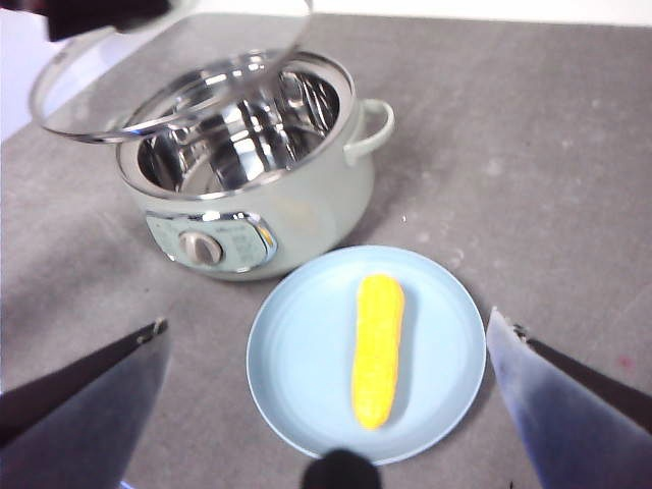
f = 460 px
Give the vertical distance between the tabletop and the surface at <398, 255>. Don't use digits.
nineteen millimetres
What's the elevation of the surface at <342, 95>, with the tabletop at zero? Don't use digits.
one hundred twenty-nine millimetres
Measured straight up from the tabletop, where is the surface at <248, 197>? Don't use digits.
one hundred twenty-four millimetres
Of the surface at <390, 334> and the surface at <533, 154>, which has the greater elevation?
the surface at <390, 334>
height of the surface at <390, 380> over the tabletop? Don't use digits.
twenty-nine millimetres
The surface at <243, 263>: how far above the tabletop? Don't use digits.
fifty-nine millimetres
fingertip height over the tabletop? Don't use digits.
two hundred fifty millimetres
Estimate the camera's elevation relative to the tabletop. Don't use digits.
three hundred sixty-seven millimetres
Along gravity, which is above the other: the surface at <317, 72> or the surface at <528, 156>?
the surface at <317, 72>
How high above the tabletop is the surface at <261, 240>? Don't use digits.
eighty-two millimetres
